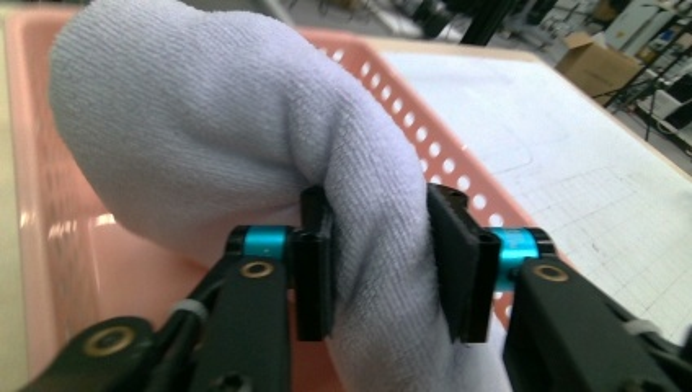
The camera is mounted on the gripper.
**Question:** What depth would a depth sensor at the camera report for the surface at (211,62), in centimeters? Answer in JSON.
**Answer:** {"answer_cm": 8.5}

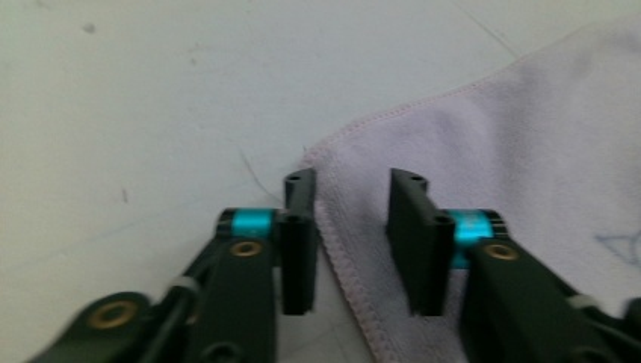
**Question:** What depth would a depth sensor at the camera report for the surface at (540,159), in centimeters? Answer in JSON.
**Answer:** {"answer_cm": 11.7}

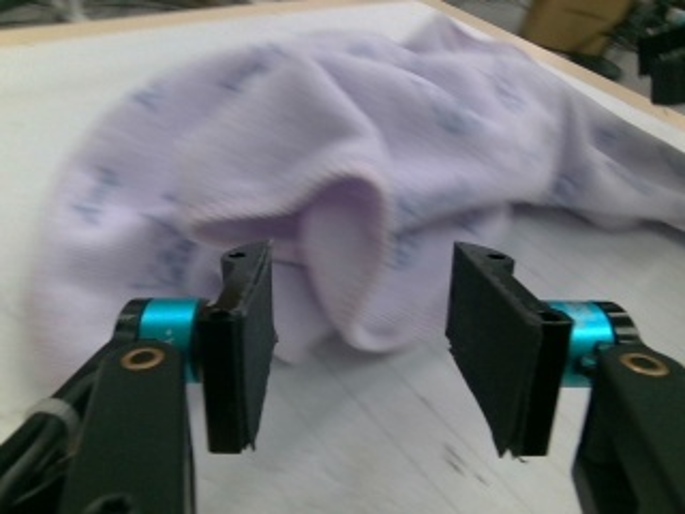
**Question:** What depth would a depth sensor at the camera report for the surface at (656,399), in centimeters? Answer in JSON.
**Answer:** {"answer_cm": 6.1}

